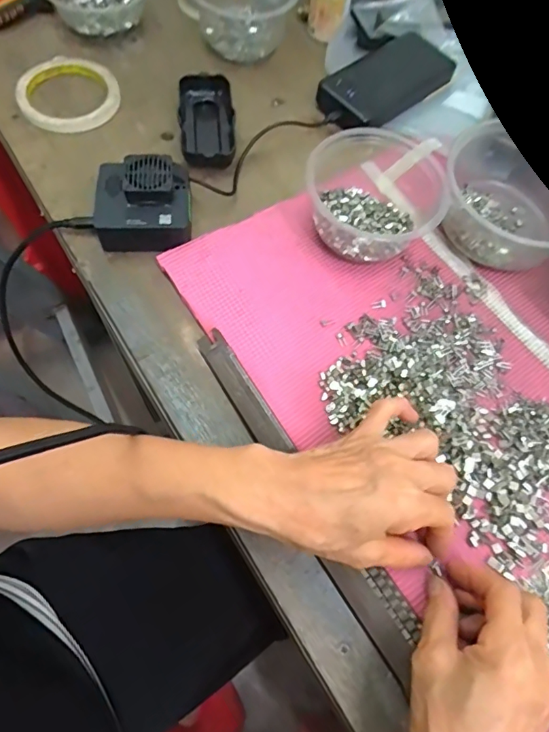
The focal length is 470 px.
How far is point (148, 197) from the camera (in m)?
0.386
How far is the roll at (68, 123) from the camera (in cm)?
47.4
